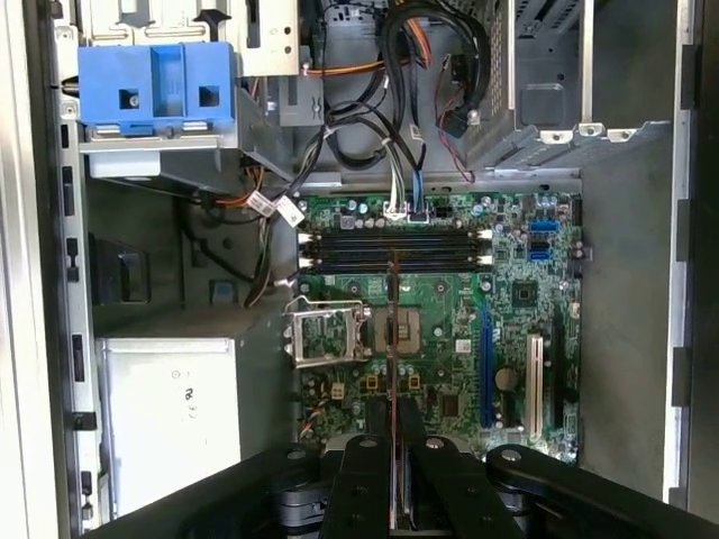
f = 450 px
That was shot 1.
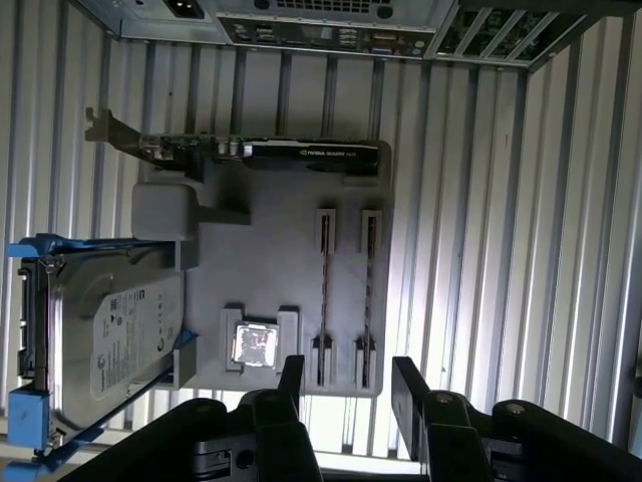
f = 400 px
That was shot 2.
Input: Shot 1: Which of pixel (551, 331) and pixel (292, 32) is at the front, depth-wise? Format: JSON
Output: {"estimate": "pixel (292, 32)"}
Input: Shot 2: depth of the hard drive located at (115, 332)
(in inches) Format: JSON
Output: {"estimate_in": 9.4}
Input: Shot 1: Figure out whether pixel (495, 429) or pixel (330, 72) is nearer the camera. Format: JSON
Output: {"estimate": "pixel (330, 72)"}
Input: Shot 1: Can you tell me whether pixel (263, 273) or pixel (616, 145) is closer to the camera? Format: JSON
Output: {"estimate": "pixel (616, 145)"}
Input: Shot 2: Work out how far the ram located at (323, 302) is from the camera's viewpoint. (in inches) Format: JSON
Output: {"estimate_in": 12.9}
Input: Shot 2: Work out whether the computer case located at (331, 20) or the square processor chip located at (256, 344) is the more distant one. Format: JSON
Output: {"estimate": "square processor chip"}
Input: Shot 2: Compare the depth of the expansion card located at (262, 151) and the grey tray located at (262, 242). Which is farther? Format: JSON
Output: {"estimate": "grey tray"}
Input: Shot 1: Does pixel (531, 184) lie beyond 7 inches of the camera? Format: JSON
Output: {"estimate": true}
